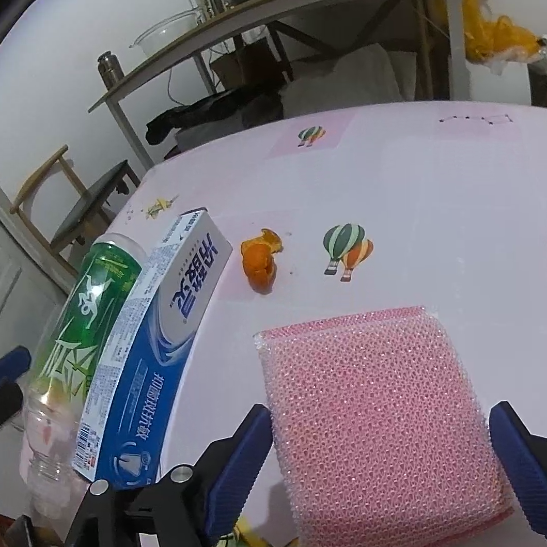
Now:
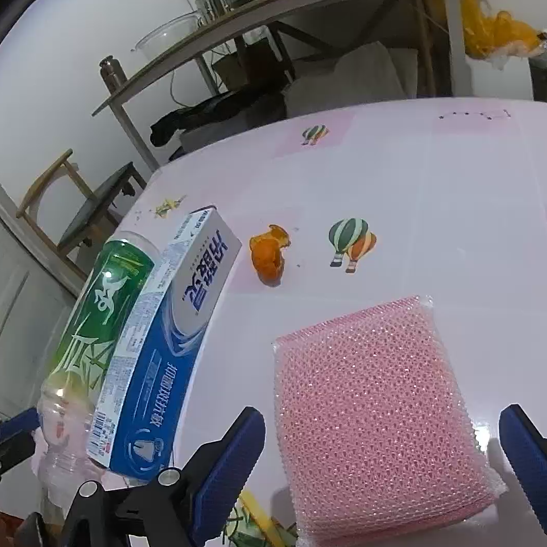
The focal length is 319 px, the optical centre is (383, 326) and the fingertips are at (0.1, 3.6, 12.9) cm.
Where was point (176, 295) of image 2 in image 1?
[163, 301]
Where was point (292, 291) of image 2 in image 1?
[284, 299]
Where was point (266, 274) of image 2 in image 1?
[257, 280]
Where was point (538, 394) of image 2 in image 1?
[539, 408]
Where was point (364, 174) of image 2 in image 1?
[361, 178]
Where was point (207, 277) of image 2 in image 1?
[196, 283]
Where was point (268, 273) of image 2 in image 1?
[259, 280]
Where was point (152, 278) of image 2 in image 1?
[139, 283]
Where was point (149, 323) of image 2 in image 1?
[135, 330]
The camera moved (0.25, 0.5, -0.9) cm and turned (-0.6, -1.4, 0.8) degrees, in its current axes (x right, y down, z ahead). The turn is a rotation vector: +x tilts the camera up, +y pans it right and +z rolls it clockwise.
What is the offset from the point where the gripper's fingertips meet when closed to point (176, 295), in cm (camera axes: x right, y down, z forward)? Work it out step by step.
In image 1: (163, 301)
Lens distortion: too large to triangulate
Depth ≈ 17.6 cm
Right of the camera ≈ -13.6 cm
Down from the camera ≈ -2.1 cm
From the fingertips = (right, down, depth) - fingertips = (-13.6, -2.1, 17.6) - (0.1, 3.6, 12.9) = (-13.7, -5.7, 4.7) cm
Would closing now pinch that exact spot? no
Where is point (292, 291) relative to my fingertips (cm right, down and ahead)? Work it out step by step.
In image 1: (284, 299)
Lens distortion: small
With the camera's turn undone = (284, 299) rotated by (0.6, 1.4, -0.8) degrees = (292, 297)
Parallax in y = 297 - 291 = 6 px, too small to triangulate
Depth ≈ 20.7 cm
Right of the camera ≈ -6.2 cm
Down from the camera ≈ -2.4 cm
From the fingertips = (right, down, depth) - fingertips = (-6.2, -2.4, 20.7) - (0.1, 3.6, 12.9) = (-6.3, -6.0, 7.8) cm
Would closing now pinch that exact spot? no
